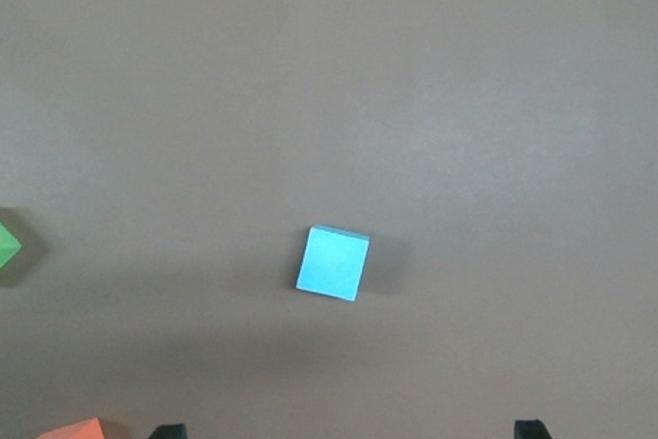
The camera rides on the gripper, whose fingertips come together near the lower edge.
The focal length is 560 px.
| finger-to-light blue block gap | 37.5 cm. |
